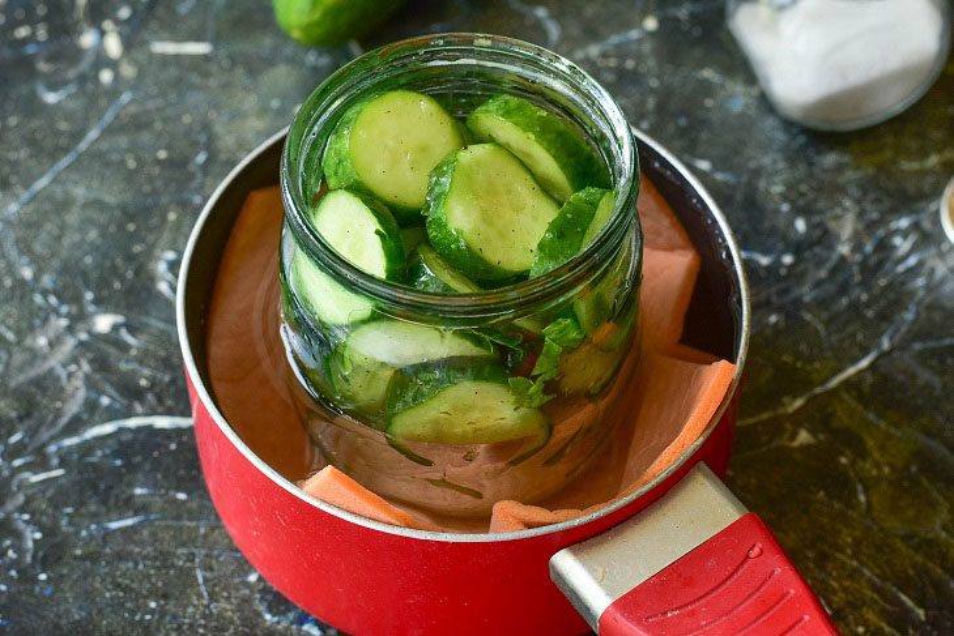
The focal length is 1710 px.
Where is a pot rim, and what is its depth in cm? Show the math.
Location: (446, 534)
Opposite edges: (187, 374), (744, 366)
Size in pixels = sqrt((744 - 187)**2 + (374 - 366)**2) = 557 px
Real size ~ 15.1 cm
Depth = focal length * real size / size in pixels = 1710 * 15.1 / 557 = 46.4 cm
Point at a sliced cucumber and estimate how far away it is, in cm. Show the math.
Location: (460, 408)
Opposite edges: (388, 397), (546, 419)
Size in pixels = sqrt((546 - 388)**2 + (419 - 397)**2) = 160 px
Real size ~ 4.1 cm
Depth = focal length * real size / size in pixels = 1710 * 4.1 / 160 = 43.8 cm
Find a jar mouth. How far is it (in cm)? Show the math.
Location: (516, 80)
Opposite edges: (284, 148), (637, 174)
Size in pixels = sqrt((637 - 284)**2 + (174 - 148)**2) = 354 px
Real size ~ 9.5 cm
Depth = focal length * real size / size in pixels = 1710 * 9.5 / 354 = 45.9 cm
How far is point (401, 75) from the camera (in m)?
0.47
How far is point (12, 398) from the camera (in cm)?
56.9
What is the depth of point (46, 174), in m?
0.63
